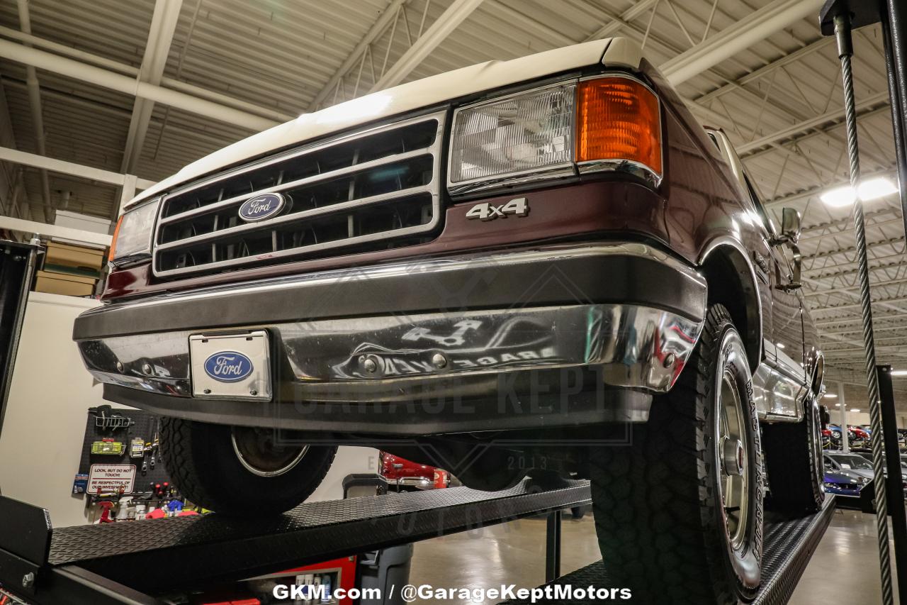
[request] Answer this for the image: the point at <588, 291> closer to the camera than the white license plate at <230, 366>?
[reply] yes
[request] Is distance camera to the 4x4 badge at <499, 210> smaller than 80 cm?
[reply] no
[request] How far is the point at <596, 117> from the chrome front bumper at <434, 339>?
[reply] roughly 767 mm
